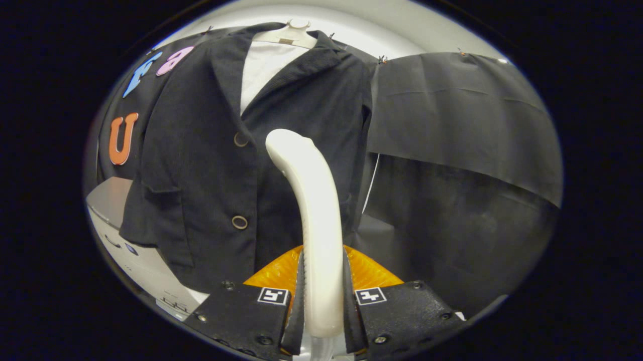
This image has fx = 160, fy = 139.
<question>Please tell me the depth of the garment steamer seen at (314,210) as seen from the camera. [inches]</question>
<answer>around 4.6 inches</answer>
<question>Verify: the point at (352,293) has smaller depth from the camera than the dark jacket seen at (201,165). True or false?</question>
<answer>true</answer>
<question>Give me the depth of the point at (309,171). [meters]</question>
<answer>around 0.125 meters</answer>
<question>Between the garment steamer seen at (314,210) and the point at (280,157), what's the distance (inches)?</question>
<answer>around 2.2 inches</answer>
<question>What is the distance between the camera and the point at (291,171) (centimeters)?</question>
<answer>around 12.5 centimeters</answer>
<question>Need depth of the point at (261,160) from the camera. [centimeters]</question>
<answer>around 17.2 centimeters</answer>
